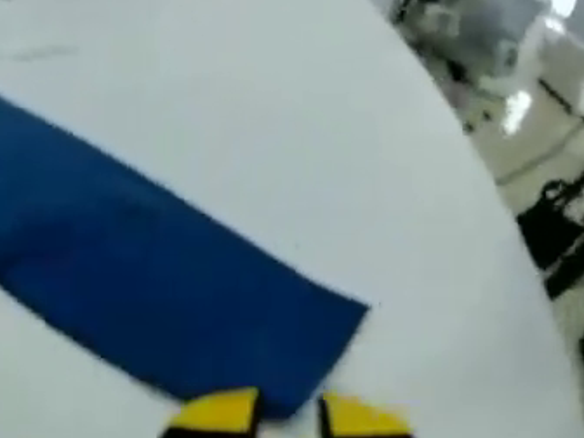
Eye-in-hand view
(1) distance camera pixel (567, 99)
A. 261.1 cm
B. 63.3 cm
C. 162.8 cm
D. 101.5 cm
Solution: A. 261.1 cm
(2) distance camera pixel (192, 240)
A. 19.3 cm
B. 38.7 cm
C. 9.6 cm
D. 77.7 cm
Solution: A. 19.3 cm
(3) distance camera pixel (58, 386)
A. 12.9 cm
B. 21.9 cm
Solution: A. 12.9 cm
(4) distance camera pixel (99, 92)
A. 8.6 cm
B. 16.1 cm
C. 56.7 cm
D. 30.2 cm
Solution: D. 30.2 cm
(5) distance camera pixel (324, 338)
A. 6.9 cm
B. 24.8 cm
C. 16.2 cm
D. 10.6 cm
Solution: C. 16.2 cm
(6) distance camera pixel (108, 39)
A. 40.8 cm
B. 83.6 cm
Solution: A. 40.8 cm
